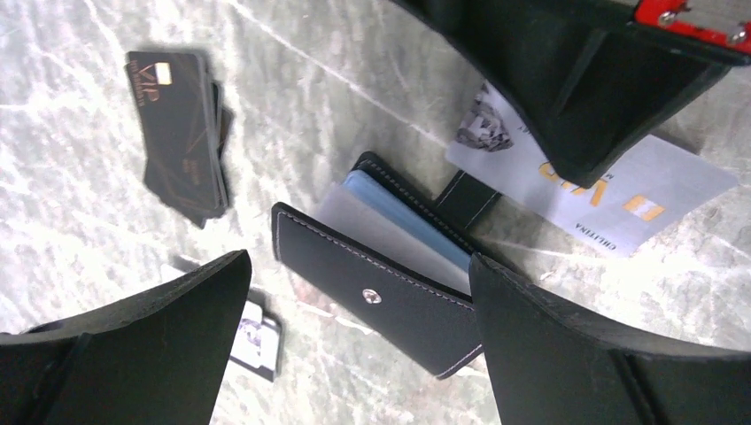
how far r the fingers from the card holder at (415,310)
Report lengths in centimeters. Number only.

3.9

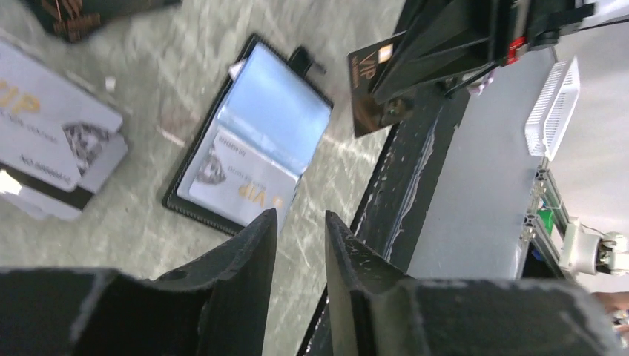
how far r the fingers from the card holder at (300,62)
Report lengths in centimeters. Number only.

19.1

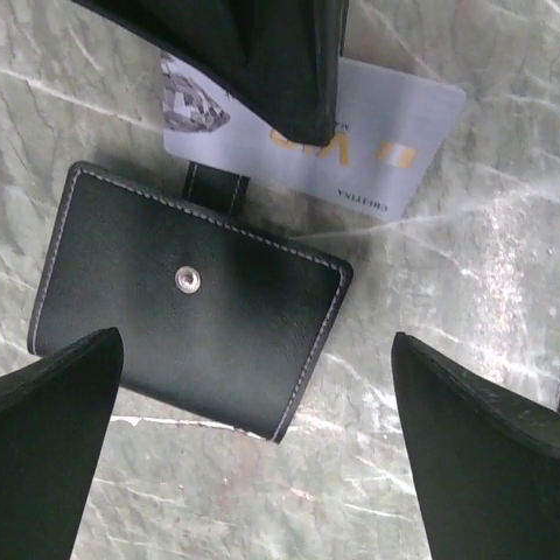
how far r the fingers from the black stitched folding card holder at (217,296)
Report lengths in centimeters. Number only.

3.6

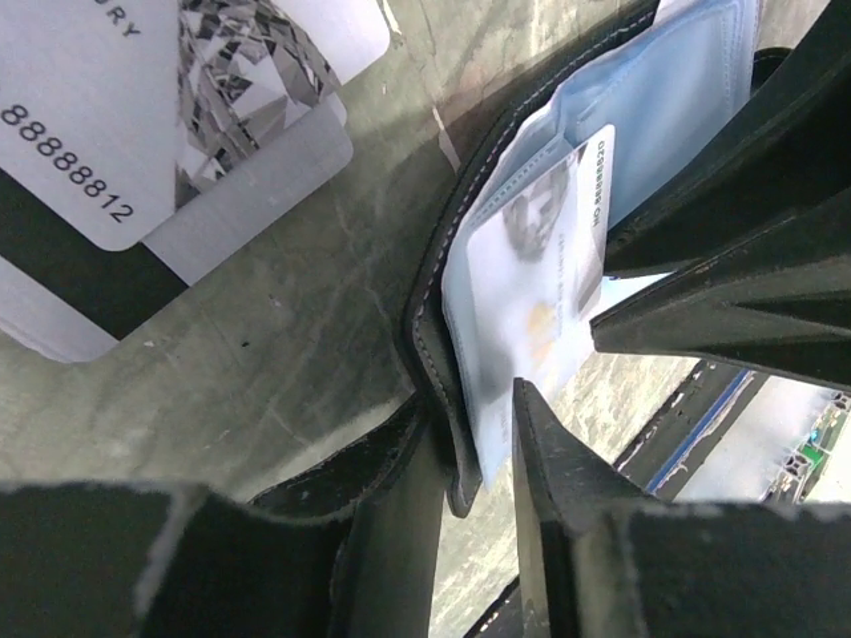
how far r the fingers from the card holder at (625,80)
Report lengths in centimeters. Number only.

8.5

